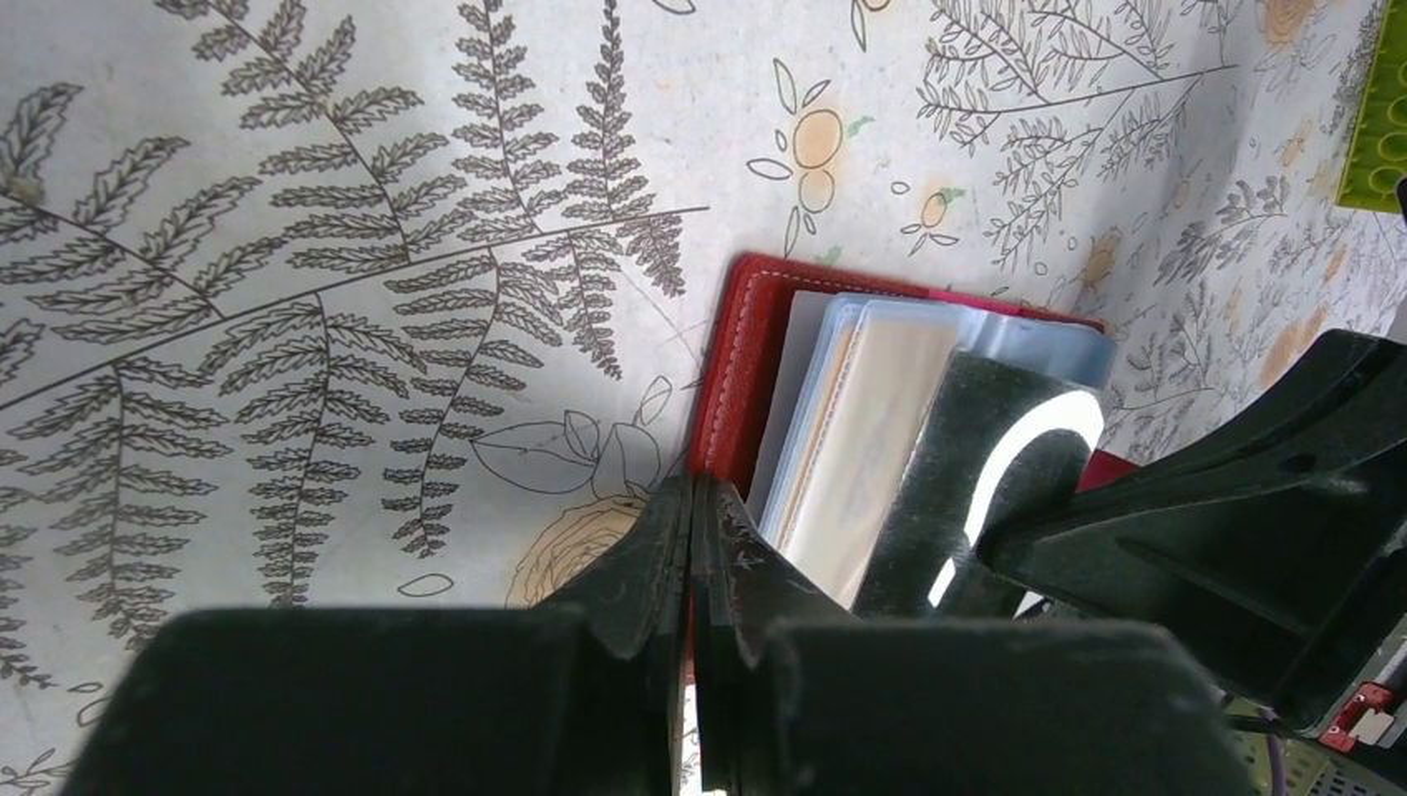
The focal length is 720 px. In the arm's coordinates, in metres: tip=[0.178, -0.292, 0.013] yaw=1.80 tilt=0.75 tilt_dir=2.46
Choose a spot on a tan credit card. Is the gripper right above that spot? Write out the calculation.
Tan credit card: at (871, 440)
Where the gripper would land: (684, 486)
Error right in the picture ≈ 0.045 m
Error up in the picture ≈ 0.002 m
Picture right, in the arm's axes = (cos(yaw), sin(yaw)) = (cos(1.80), sin(1.80)) = (-0.227, 0.974)
Picture up, in the arm's axes = (-sin(yaw), cos(yaw)) = (-0.974, -0.227)
Move = error right · picture right + error up · picture up = 0.045 · (-0.227, 0.974) + 0.002 · (-0.974, -0.227) = (-0.012, 0.043) m
New position = tip + move = (0.178, -0.292) + (-0.012, 0.043) = (0.166, -0.249) m
Distance to move = √((-0.012)² + 0.043²) = 0.045 m
Lined up (within 0.02 m)? 0.045 ≥ 0.02, so no
